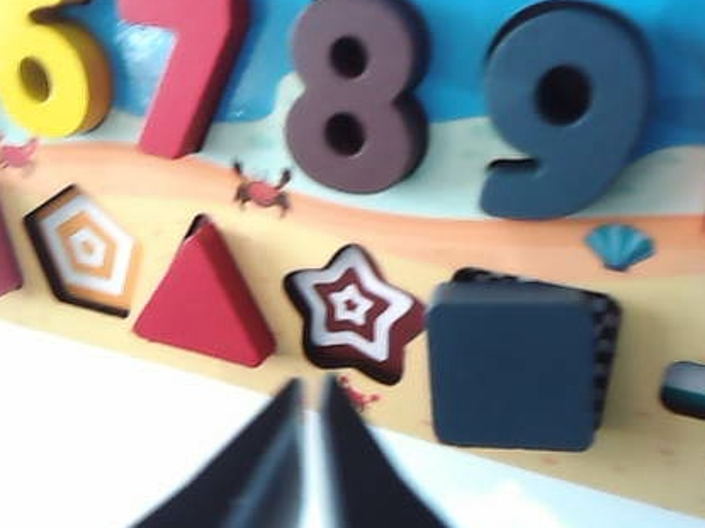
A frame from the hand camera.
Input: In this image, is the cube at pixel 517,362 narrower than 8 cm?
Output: Yes
